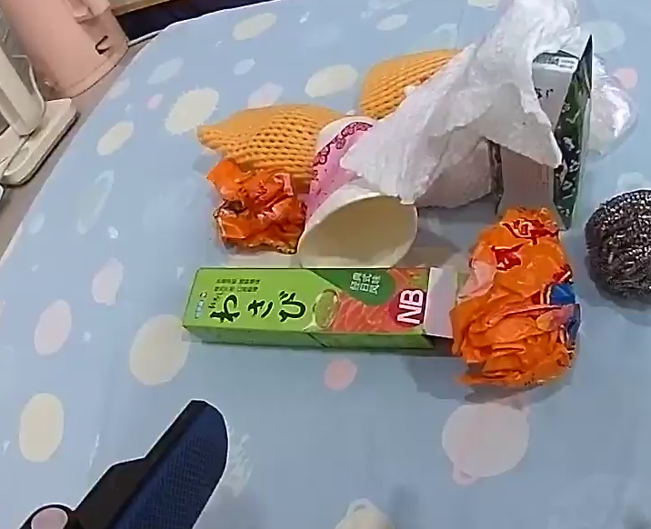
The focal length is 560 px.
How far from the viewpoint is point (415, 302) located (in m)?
0.272

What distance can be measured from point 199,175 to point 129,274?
0.097 m

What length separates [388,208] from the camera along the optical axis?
28.0cm

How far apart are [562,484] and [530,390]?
0.165 ft

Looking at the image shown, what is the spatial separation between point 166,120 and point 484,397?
1.302 ft

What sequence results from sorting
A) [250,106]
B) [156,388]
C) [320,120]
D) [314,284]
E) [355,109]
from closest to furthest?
[314,284] → [156,388] → [320,120] → [355,109] → [250,106]

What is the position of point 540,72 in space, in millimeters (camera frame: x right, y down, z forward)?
(89, -82, 214)

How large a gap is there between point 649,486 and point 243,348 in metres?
0.232

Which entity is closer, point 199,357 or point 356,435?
point 356,435

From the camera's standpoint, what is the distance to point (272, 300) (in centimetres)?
30.5

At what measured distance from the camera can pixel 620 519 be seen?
7.97 inches

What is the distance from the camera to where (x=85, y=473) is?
317 millimetres

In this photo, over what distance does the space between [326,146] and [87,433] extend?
241 mm

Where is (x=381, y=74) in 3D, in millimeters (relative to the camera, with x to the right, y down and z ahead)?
(38, -139, 395)

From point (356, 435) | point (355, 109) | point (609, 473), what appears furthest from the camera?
point (355, 109)

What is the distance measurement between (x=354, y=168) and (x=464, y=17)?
10.08 inches

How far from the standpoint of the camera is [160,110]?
0.532 meters

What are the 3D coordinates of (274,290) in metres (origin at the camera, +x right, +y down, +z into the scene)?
(-0.029, 0.014, 0.309)

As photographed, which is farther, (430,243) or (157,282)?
(157,282)

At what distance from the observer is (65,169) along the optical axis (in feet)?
1.768

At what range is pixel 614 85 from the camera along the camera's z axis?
312 mm

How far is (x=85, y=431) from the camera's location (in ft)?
1.104

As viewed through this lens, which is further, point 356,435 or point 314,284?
point 314,284
